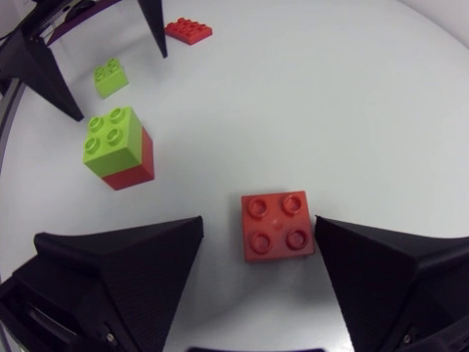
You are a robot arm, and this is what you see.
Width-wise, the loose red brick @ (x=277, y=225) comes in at 3.2 cm.
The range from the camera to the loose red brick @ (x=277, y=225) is 10.0 cm.
